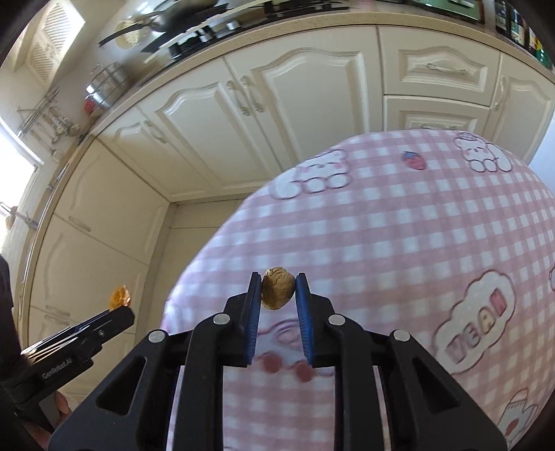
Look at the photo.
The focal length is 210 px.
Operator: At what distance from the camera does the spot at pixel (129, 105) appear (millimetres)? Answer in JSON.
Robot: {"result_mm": 572}
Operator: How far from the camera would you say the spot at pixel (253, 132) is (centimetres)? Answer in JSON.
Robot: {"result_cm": 70.3}
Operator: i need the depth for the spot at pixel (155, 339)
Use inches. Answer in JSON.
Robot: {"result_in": 2.3}
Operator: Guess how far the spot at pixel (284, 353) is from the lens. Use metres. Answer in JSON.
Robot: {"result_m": 0.138}
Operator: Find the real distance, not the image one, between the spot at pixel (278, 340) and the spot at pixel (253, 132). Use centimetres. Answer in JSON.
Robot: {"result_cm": 70.2}
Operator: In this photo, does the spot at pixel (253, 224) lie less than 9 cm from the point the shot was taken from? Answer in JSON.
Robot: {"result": false}
